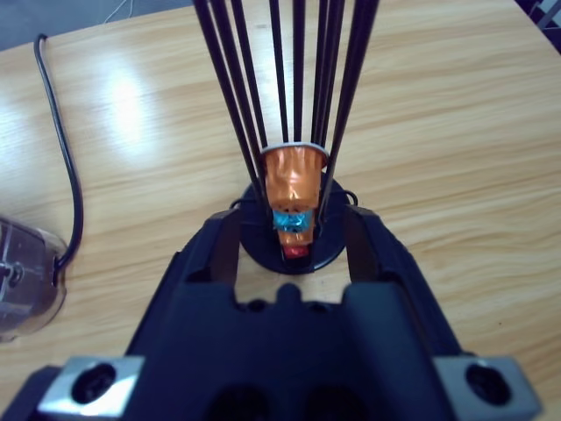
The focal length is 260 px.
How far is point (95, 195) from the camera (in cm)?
26.6
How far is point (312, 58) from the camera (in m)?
0.32
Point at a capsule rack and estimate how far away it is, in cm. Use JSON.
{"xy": [254, 230], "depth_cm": 24.0}
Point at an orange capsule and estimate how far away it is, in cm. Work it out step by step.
Position in the image: (293, 181)
Edges: (268, 201), (318, 201)
Apparent size = 318 − 268 = 50 px
True size ≈ 2.3 cm
Depth = focal length × true size / apparent size = 260 × 2.3 / 50 = 12.0 cm
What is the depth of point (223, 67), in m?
0.10
